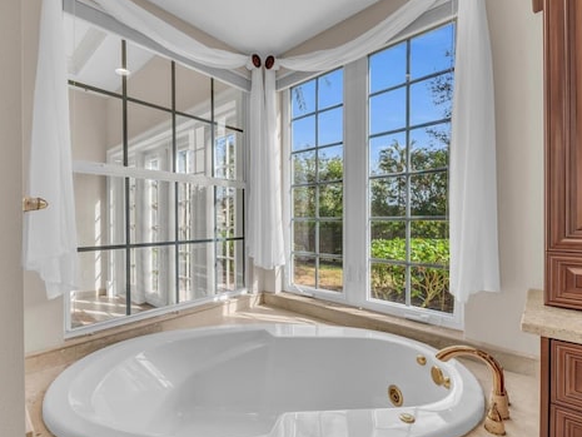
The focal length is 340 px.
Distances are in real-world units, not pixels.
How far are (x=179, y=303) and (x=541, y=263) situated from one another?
1.87m

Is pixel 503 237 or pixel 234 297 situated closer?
pixel 503 237

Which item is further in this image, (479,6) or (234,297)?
(234,297)

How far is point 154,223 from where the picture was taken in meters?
2.04

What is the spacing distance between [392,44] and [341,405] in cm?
197

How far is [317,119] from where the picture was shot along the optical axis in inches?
96.0

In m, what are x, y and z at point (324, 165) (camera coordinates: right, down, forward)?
(0.22, -0.36, 2.38)

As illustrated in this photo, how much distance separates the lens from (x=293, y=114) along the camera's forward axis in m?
2.59

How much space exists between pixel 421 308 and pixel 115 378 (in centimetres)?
153

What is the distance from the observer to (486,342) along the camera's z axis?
162 cm

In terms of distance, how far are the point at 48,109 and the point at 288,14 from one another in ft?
4.76

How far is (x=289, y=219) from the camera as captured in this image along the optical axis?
2.57 meters

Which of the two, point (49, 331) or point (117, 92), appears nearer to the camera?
point (49, 331)

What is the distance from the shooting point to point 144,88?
77.6 inches

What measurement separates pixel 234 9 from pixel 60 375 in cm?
205

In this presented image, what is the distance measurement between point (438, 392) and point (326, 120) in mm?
1699

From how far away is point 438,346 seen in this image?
1723 millimetres

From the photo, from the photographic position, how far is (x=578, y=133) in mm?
996

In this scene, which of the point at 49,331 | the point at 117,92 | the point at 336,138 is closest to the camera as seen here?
the point at 49,331

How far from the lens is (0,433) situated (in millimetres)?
698

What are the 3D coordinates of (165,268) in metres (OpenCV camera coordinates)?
(-0.79, 0.31, 2.09)

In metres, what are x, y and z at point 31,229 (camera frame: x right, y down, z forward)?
(-1.05, 0.05, 1.31)

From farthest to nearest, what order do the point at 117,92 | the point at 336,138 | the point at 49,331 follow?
the point at 336,138
the point at 117,92
the point at 49,331
